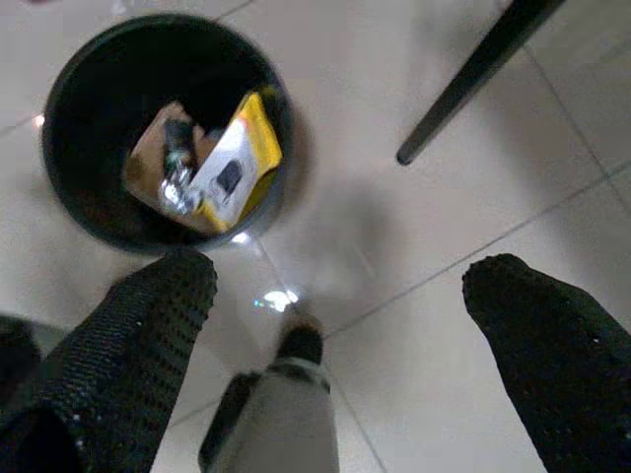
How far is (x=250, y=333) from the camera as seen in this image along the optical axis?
626 mm

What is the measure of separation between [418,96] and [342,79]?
0.126 metres

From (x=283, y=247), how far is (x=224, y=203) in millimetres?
132

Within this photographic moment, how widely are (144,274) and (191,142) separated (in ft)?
1.691

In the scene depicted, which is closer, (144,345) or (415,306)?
(144,345)

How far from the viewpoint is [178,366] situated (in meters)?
0.083

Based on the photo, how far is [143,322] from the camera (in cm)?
6.9

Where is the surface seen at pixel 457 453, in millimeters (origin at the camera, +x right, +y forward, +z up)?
(229, 628, -346)

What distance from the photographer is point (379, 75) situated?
641 millimetres

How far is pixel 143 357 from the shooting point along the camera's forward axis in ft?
0.222

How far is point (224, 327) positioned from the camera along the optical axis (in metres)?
0.626

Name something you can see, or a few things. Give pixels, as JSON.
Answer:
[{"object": "desk leg", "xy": [478, 75]}]

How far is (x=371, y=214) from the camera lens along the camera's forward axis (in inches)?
25.07

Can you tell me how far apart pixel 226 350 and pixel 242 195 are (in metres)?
0.251

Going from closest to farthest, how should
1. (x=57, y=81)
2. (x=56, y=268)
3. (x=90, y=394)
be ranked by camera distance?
1. (x=90, y=394)
2. (x=57, y=81)
3. (x=56, y=268)

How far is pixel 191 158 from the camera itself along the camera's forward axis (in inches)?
21.91

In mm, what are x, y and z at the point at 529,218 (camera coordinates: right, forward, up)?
(353, 647, 28)

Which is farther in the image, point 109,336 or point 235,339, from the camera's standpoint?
point 235,339
